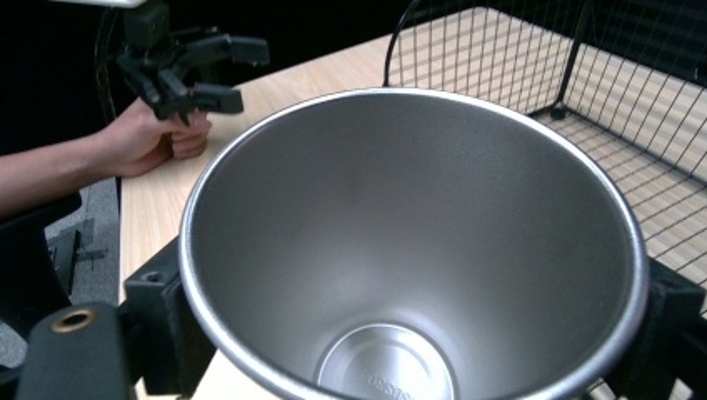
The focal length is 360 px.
If I'm looking through this camera, how far away is the spot at pixel 332,120? I need it in cm. Return JSON.
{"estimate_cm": 9.2}

Estimate the distance from the camera to the spot at pixel 664,249. I need it in cm. Return JSON.
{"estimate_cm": 25.8}

What's the range from the camera to the spot at pixel 449,175? I need it in cm. Return JSON.
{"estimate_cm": 9.9}

Not the pixel distance, the real one: how far is the spot at pixel 449,175 from the spot at pixel 584,114? I need it in cm. Return JSON.
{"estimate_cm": 35.3}

